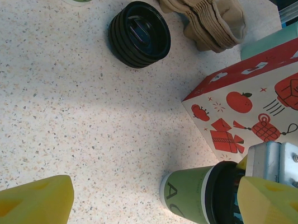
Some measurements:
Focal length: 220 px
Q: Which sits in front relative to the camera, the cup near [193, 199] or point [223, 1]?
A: the cup near [193, 199]
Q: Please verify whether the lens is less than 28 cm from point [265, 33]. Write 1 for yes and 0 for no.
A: 0
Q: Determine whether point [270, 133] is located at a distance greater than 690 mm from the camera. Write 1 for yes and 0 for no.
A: 0
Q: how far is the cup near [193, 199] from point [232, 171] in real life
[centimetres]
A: approx. 5.7 cm
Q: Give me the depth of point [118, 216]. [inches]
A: approx. 11.4 in
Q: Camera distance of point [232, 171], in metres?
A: approx. 0.249 m
